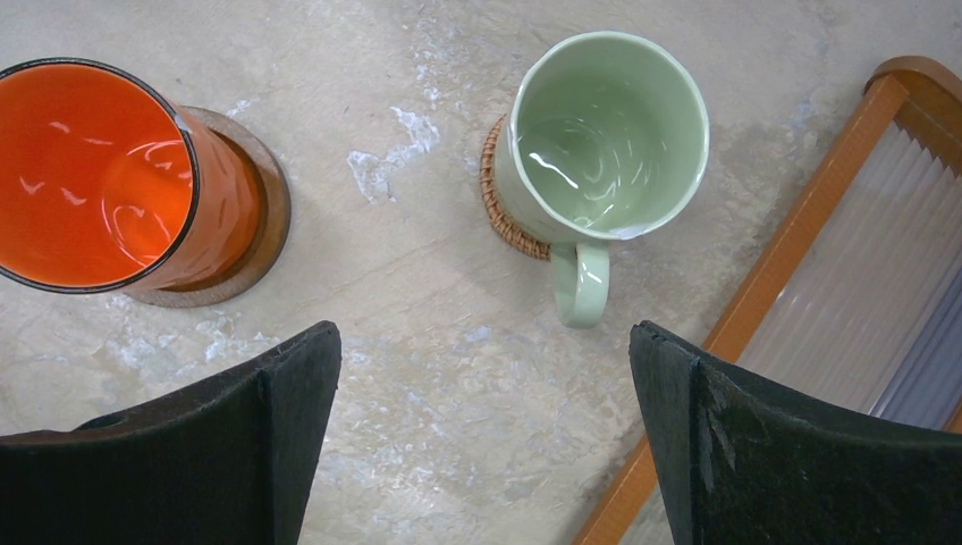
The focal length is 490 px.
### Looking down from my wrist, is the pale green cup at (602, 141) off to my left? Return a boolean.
false

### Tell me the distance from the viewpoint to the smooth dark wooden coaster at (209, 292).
Depth: 268mm.

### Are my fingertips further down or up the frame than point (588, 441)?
In the frame, the fingertips appear further up.

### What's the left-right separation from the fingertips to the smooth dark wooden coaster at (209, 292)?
Should be 152mm left.

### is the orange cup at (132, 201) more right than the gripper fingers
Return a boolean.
false

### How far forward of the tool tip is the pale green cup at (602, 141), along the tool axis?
160mm forward.

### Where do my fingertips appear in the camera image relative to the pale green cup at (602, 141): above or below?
The fingertips appear below the pale green cup at (602, 141) in the camera image.

